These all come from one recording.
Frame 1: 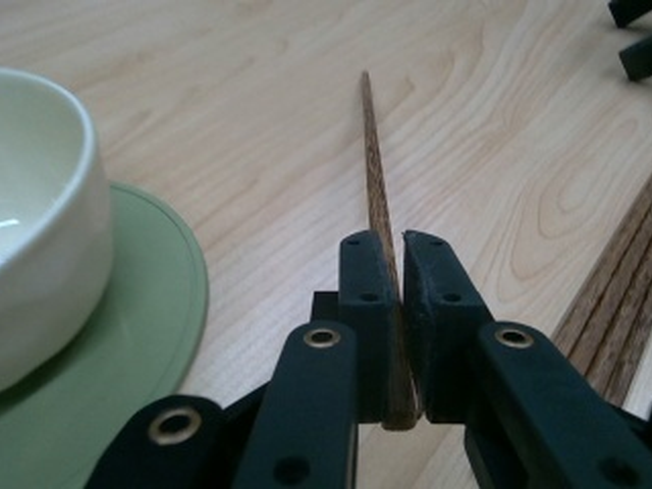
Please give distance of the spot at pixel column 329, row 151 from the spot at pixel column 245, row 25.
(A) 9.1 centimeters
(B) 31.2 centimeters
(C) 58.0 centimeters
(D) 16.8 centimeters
D
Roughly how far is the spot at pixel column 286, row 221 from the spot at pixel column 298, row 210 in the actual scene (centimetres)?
0.9 centimeters
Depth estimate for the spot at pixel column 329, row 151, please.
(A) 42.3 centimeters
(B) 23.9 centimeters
B
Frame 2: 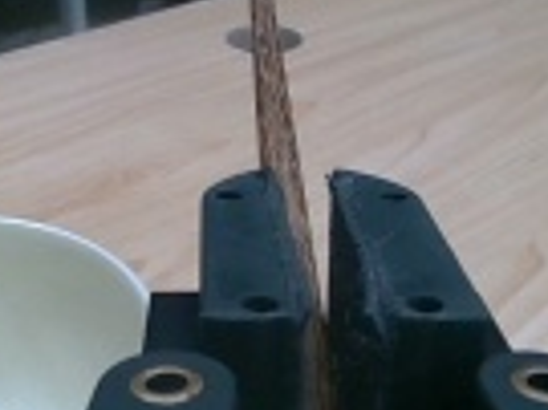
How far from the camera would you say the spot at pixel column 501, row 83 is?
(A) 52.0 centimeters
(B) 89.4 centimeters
A
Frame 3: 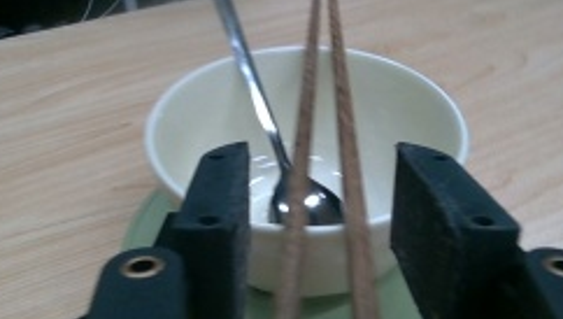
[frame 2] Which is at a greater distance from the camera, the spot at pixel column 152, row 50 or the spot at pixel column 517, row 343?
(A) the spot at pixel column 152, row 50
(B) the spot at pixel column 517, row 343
A
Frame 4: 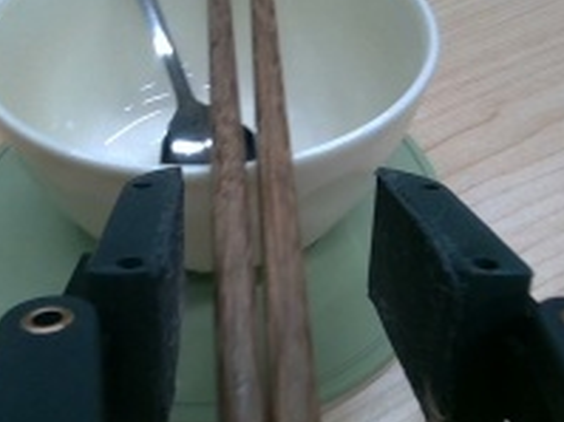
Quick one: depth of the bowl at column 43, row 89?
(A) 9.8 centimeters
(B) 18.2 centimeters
B
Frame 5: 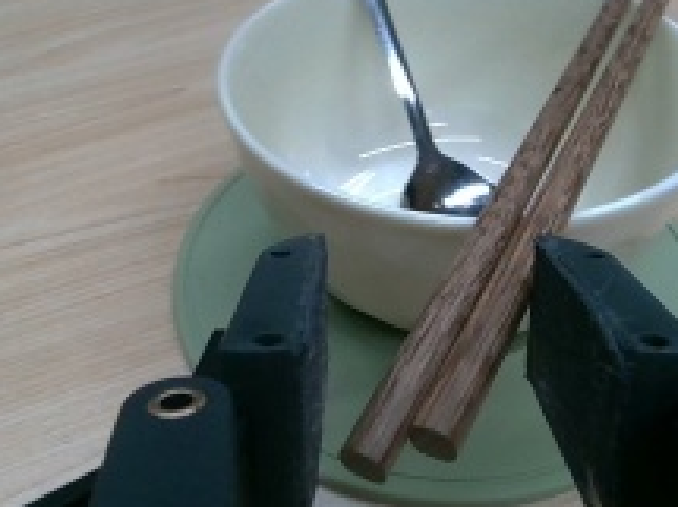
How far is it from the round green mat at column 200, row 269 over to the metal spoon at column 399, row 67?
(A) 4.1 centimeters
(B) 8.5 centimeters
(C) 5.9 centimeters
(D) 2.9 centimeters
B
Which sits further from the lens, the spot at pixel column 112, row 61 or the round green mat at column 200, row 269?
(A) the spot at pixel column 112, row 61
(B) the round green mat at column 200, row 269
A
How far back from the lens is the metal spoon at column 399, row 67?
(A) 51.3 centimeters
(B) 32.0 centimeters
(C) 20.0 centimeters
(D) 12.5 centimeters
C
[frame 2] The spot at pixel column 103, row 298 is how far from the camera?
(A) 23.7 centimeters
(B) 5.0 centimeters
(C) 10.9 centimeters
A
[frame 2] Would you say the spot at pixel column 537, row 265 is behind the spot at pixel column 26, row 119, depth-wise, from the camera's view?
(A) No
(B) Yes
A
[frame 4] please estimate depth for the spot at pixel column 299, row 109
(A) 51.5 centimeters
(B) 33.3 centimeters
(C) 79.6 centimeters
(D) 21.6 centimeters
D
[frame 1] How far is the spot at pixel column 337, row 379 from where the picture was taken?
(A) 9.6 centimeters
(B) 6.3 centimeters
B
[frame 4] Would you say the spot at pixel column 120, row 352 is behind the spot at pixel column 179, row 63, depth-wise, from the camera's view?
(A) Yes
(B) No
B
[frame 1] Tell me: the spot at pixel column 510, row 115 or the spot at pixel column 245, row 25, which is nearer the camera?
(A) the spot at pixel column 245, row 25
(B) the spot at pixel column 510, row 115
B
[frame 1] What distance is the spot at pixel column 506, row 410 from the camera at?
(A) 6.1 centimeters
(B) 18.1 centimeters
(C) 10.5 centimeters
A
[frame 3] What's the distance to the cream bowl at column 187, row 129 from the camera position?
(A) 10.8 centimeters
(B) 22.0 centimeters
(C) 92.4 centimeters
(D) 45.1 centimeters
B
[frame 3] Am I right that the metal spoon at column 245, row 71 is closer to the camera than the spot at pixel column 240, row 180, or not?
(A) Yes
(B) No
B
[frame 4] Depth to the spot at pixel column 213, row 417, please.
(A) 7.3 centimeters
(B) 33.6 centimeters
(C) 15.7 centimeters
C
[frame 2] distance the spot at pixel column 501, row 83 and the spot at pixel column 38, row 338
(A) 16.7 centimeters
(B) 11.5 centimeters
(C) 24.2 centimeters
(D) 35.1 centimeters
D
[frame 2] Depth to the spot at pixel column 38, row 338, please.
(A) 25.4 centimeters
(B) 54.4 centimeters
A
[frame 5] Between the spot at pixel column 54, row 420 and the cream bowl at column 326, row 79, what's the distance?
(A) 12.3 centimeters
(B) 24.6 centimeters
A
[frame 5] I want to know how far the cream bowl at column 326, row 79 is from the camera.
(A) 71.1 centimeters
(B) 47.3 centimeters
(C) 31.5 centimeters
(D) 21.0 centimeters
D
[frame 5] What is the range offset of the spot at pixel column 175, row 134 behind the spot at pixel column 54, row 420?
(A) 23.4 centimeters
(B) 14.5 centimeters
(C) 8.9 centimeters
C
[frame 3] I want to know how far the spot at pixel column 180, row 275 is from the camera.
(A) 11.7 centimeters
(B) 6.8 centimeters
B
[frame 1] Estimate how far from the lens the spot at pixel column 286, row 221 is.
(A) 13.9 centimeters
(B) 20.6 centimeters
B
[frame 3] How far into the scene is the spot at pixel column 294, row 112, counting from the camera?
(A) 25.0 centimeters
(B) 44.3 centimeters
A
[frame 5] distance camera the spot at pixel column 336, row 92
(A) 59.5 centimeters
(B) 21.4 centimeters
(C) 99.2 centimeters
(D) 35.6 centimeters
B
